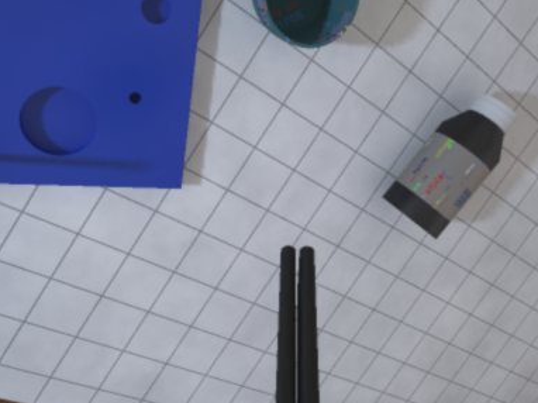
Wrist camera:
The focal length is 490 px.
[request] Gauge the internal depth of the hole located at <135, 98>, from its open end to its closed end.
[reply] ~0.3 inches.
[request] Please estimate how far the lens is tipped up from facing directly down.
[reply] ~30°.
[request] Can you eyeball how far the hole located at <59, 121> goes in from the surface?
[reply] ~0.3 inches.
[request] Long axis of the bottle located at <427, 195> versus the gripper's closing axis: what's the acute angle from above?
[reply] ~51°.
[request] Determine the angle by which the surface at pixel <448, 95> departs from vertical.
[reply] ~90°.
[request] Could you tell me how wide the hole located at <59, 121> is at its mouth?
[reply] ~1.5 inches.
